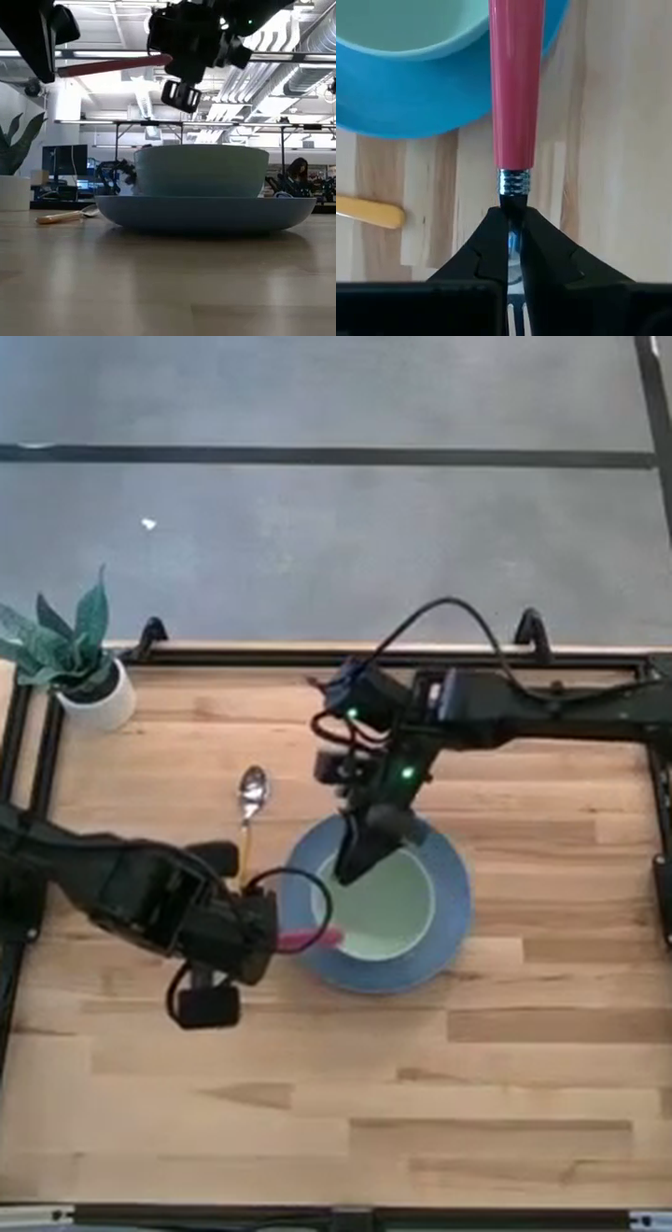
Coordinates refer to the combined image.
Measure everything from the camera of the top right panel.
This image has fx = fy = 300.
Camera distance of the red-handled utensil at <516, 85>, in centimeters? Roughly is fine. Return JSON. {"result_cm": 8}
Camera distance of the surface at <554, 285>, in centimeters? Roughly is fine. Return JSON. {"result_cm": 6}
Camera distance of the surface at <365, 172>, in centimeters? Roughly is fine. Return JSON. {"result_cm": 25}
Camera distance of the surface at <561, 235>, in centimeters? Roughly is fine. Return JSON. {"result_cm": 8}
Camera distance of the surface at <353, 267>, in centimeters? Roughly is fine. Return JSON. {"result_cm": 26}
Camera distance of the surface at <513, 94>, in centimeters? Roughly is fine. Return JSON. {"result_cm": 9}
